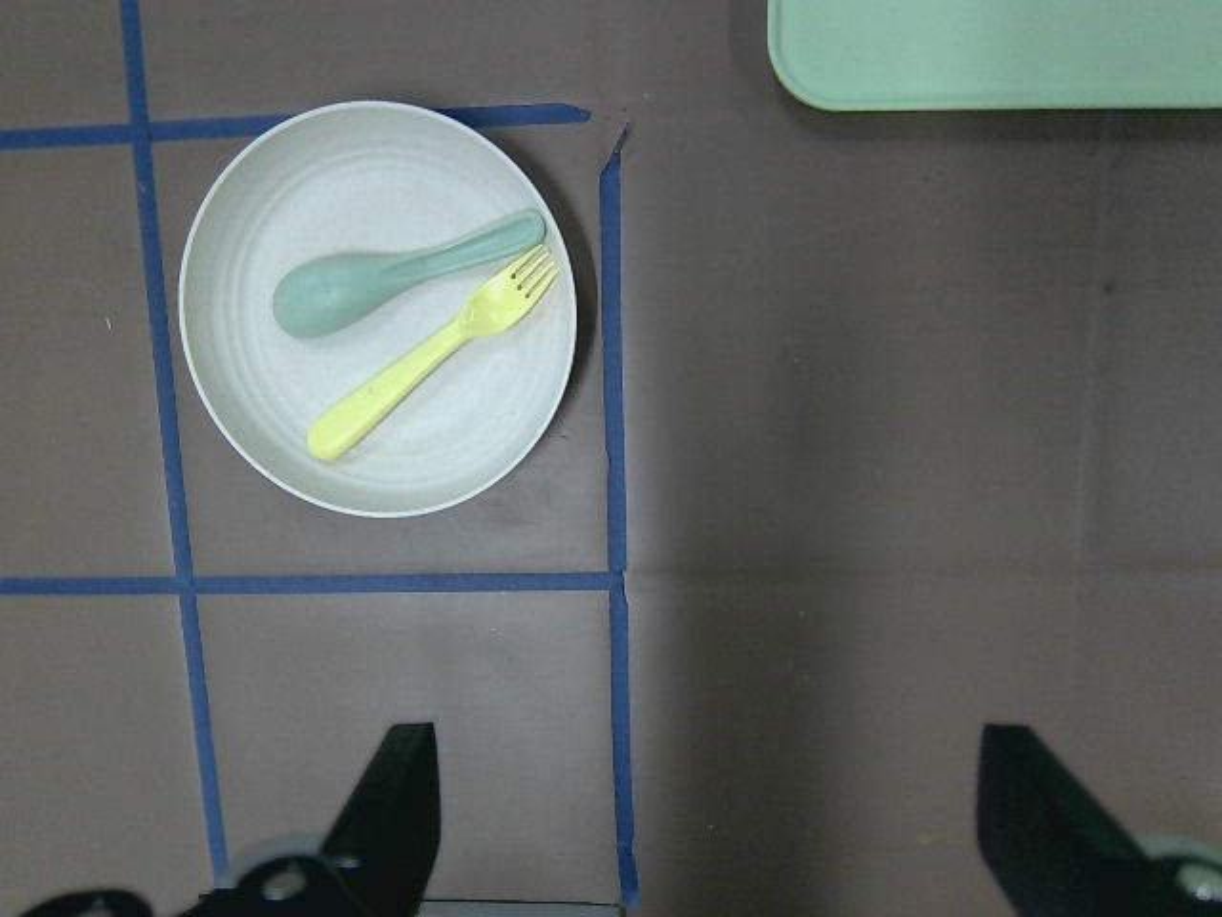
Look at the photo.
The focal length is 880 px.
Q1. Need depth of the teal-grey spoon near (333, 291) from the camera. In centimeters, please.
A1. The depth is 45.5 centimeters.

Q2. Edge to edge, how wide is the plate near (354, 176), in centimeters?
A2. Close to 20.2 centimeters.

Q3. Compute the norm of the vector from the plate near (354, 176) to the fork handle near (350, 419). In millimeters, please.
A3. ~124 millimeters

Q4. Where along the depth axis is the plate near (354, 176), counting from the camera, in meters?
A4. Estimated at 0.450 meters.

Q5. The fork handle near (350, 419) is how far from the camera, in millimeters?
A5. Maybe 460 millimeters.

